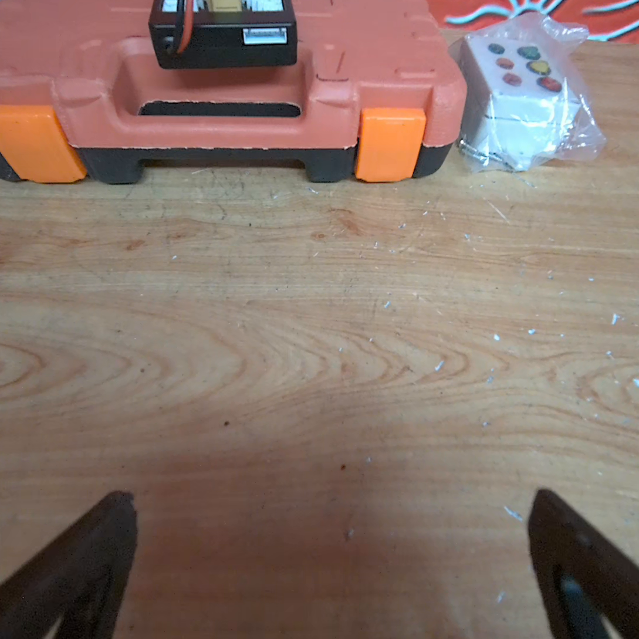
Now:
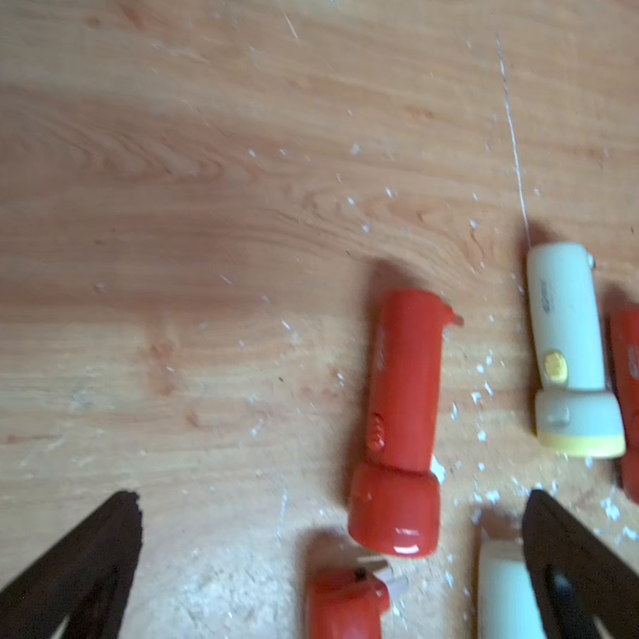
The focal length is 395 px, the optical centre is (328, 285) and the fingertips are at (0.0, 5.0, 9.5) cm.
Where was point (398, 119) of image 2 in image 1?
out of view
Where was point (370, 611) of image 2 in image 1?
out of view
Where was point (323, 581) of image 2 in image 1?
out of view
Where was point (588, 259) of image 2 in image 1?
out of view
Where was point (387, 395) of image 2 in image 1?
out of view
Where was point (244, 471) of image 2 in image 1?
out of view
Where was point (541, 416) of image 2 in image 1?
out of view
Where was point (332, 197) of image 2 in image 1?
[612, 379]
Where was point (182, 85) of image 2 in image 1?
[407, 278]
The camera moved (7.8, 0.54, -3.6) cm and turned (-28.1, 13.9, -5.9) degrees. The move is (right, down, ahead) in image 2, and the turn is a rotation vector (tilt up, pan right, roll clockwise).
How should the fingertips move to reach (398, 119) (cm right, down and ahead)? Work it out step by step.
Same point in image 1: out of view, so can't triangulate
Depth by eye ≈ 25.9 cm
Right of the camera ≈ 4.6 cm
Down from the camera ≈ -10.2 cm
Offset = (right, down, depth) − fingertips = (4.6, -10.2, 25.9) − (0.0, 5.0, 9.5) = (4.6, -15.2, 16.4) cm
Would closing now pinch that exact spot? no
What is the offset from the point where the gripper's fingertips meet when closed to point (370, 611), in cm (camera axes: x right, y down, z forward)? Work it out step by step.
Same point in image 1: out of view, so can't triangulate
Depth by eye ≈ 18.8 cm
Right of the camera ≈ 2.0 cm
Down from the camera ≈ 14.6 cm
Offset = (right, down, depth) − fingertips = (2.0, 14.6, 18.8) − (0.0, 5.0, 9.5) = (2.0, 9.6, 9.3) cm
Would closing now pinch that exact spot? no
